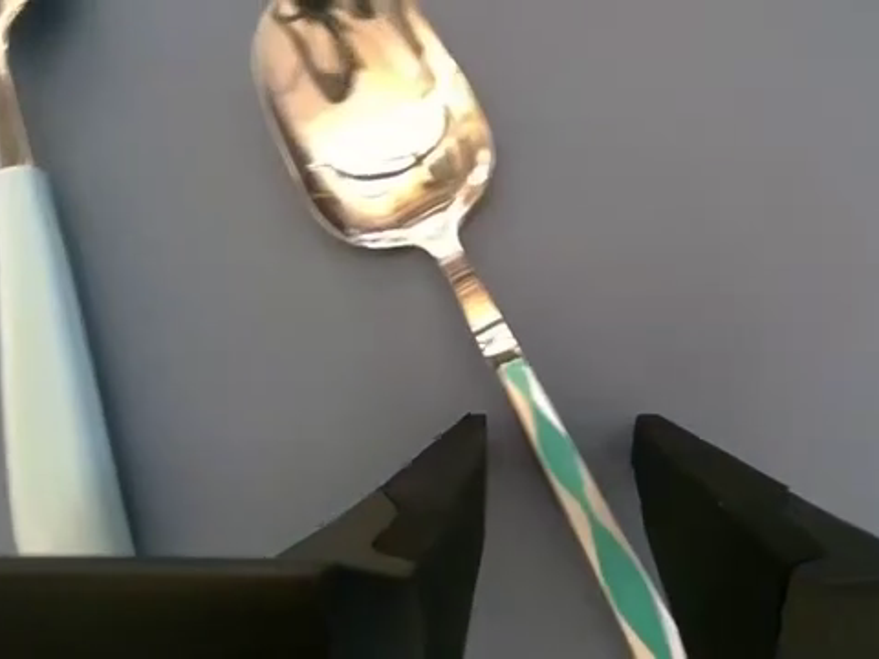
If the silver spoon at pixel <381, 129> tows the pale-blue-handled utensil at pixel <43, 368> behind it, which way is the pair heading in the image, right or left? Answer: Right.
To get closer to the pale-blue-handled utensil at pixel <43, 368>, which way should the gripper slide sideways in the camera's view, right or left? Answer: Left.
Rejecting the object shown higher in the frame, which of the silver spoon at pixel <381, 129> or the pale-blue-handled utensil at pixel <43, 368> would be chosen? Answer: The pale-blue-handled utensil.
